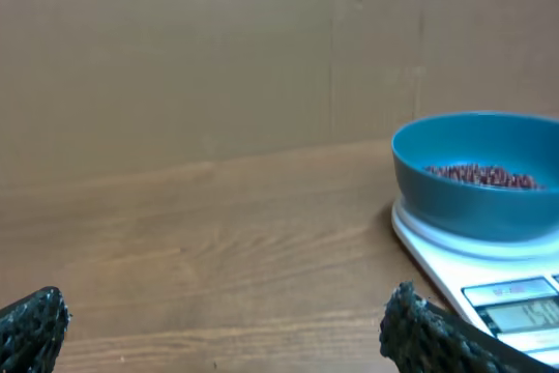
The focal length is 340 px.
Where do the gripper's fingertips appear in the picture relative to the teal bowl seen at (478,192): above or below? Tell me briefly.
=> The gripper's fingertips appear below the teal bowl seen at (478,192) in the picture.
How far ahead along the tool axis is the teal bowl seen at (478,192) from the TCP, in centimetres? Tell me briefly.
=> Roughly 15.6 centimeters.
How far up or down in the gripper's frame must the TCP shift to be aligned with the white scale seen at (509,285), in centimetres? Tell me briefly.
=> It's 11.3 centimeters down.
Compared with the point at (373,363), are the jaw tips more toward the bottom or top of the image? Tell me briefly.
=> The jaw tips are closer to the top edge than the point at (373,363).
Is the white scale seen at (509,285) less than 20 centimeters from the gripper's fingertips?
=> No.
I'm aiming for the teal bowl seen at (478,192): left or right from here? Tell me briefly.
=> Right, as far as I can tell.
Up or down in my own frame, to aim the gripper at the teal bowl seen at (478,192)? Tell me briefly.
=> The gripper should go down.
